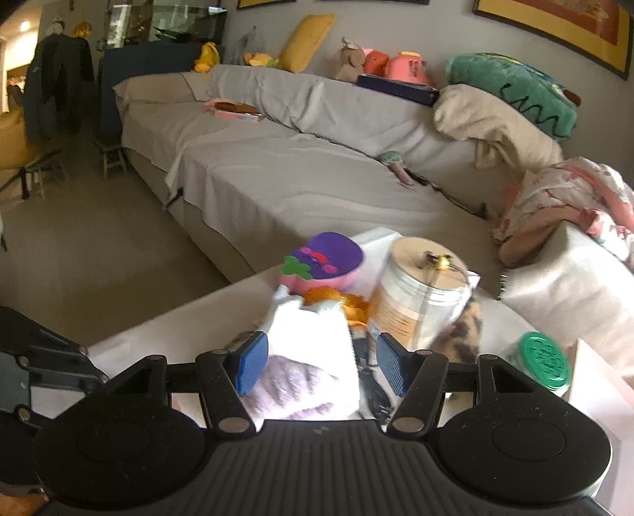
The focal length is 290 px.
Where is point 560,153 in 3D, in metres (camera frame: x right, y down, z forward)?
(0.749, -0.354, 0.658)

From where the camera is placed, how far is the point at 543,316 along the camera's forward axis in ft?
1.05

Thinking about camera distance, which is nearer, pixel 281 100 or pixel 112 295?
pixel 112 295

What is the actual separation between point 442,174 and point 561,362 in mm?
864

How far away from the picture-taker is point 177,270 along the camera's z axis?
1.04 meters

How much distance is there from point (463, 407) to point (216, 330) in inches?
9.33

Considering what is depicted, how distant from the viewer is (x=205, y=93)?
169.0 centimetres

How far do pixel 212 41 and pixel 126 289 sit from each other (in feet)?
6.67

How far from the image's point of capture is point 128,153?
1470 millimetres

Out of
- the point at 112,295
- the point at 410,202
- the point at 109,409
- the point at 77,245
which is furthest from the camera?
the point at 77,245

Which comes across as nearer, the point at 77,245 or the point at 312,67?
the point at 77,245

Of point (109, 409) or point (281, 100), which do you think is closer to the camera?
point (109, 409)

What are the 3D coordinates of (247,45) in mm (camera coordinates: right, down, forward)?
(-524, -1535, 1594)

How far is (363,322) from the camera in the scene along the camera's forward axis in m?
0.27

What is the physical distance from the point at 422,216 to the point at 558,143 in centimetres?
56.9

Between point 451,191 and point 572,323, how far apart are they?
2.362ft

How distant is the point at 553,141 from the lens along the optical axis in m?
0.65

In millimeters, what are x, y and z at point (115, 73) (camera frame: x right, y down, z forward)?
(-1374, -1275, 1286)

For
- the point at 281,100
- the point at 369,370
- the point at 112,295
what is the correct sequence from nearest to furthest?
the point at 369,370 → the point at 112,295 → the point at 281,100

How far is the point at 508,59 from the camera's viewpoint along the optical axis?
68.1cm

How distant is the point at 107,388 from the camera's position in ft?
0.20

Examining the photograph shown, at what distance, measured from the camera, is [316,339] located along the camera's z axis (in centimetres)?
18.6

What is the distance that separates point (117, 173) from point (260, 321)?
1963 millimetres
